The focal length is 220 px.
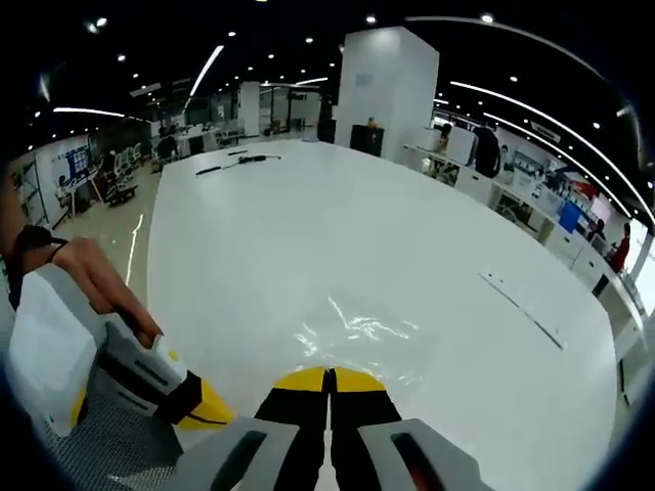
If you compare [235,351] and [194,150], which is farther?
[194,150]

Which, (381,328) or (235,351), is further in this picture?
(381,328)

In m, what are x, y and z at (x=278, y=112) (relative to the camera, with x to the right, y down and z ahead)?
(-1.344, -4.057, 4.738)

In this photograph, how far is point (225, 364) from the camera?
215 millimetres

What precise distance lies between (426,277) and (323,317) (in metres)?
0.210

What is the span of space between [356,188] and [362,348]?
56.5 cm

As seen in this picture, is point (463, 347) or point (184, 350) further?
point (463, 347)

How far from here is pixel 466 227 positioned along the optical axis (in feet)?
1.855

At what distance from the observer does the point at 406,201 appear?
2.163 ft

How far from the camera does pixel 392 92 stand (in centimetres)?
179.8

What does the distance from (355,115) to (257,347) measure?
2764mm

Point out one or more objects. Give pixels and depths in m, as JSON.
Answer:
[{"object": "white table", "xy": [307, 226], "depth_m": 0.467}]

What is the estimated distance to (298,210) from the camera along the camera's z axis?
52.7cm

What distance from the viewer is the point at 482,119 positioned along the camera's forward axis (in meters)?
3.489

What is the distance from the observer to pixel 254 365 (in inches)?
8.70

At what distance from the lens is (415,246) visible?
1.474ft

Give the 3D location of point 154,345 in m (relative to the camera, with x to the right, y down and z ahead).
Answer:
(-0.115, 0.056, 0.099)

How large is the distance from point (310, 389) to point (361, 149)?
2533 millimetres
